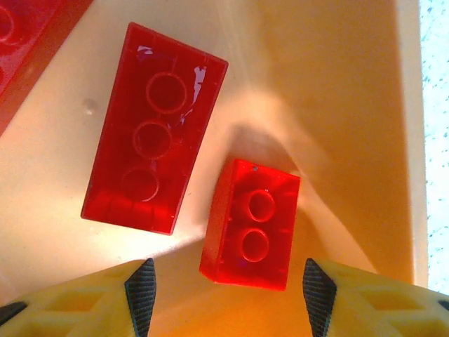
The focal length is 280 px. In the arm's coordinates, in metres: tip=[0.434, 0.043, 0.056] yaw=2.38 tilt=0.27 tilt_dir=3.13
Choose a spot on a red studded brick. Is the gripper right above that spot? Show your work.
Red studded brick: at (250, 225)
Spot straight below the gripper: (220, 246)
Gap right in the image ~ 0.012 m
Gap up in the image ~ 0.007 m
Image right, in the arm's axes = (cos(yaw), sin(yaw)) = (cos(2.38), sin(2.38)) = (-0.724, 0.690)
Image up, in the arm's axes = (-sin(yaw), cos(yaw)) = (-0.690, -0.724)
Move = gap right * image right + gap up * image up = 0.012 * (-0.724, 0.690) + 0.007 * (-0.690, -0.724) = (-0.014, 0.003) m
Target = tip + move = (0.434, 0.043) + (-0.014, 0.003) = (0.420, 0.046) m
Distance to move = sqrt((-0.014)**2 + 0.003**2) = 0.014 m
Lined up (within 0.02 m)? 0.014 < 0.02, so yes
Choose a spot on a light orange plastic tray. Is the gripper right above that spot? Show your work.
Light orange plastic tray: at (337, 84)
Spot straight below the gripper: (220, 246)
Gap right in the image ~ 0.032 m
Gap up in the image ~ 0.061 m
Image right, in the arm's axes = (cos(yaw), sin(yaw)) = (cos(2.38), sin(2.38)) = (-0.724, 0.690)
Image up, in the arm's axes = (-sin(yaw), cos(yaw)) = (-0.690, -0.724)
Move = gap right * image right + gap up * image up = 0.032 * (-0.724, 0.690) + 0.061 * (-0.690, -0.724) = (-0.065, -0.022) m
Target = tip + move = (0.434, 0.043) + (-0.065, -0.022) = (0.369, 0.021) m
Distance to move = sqrt((-0.065)**2 + (-0.022)**2) = 0.069 m
Lined up (within 0.02 m)? 0.069 >= 0.02, so no
